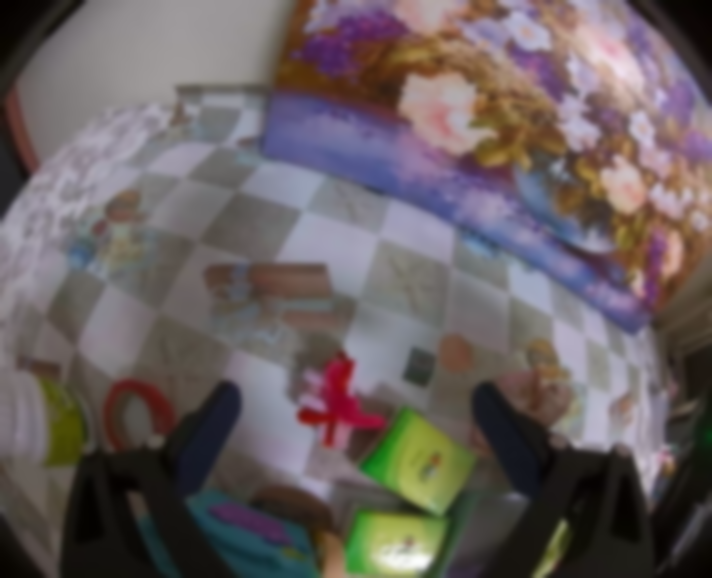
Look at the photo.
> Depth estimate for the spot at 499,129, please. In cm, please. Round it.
around 17 cm
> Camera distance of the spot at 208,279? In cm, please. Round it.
around 18 cm
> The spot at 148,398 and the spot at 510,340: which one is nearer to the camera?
the spot at 148,398
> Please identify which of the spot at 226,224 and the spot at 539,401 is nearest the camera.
the spot at 539,401
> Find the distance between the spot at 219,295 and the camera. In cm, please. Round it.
around 17 cm
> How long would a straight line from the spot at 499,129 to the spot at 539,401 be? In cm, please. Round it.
around 22 cm
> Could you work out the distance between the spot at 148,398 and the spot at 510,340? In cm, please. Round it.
around 28 cm
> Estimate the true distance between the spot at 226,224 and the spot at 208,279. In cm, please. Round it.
around 5 cm
